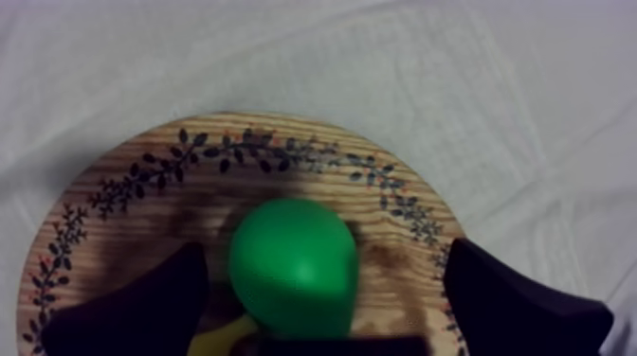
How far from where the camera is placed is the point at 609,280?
28.9cm

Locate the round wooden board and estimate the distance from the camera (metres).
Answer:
[124,189], 0.192 metres

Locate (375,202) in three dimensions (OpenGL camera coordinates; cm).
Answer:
(3.6, -1.3, -22.7)

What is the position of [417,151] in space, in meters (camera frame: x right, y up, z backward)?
(0.068, 0.020, -0.246)

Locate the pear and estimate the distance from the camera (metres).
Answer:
(294, 266), 0.158 metres

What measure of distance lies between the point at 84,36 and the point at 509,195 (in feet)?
1.11

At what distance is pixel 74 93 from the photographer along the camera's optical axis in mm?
196

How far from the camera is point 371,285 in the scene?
0.733 ft

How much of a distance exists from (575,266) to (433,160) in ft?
0.62

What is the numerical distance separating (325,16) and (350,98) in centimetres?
6.5

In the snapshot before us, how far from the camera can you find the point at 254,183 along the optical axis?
21.3 centimetres

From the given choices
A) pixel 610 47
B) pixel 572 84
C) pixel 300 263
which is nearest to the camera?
pixel 300 263

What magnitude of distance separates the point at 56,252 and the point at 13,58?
0.479ft

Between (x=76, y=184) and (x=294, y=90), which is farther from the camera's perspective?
(x=294, y=90)

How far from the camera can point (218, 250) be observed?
0.680 feet

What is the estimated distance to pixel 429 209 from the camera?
0.23 metres

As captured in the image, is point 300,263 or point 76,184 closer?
point 300,263

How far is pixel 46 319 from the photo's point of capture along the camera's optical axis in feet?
0.55

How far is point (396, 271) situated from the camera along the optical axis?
8.93 inches
